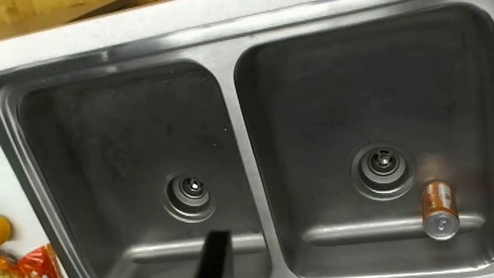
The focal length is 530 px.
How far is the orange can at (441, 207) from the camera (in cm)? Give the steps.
Actual size ≈ 10.0 cm
Edges: (441, 181), (441, 240)
Size in the image = 240 − 181 = 59 px
Distance = focal length × actual size / size in the image = 530 × 10.0 / 59 = 89.8 cm
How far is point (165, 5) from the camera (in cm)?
73.0
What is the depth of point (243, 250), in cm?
99.8
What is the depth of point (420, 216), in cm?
93.2
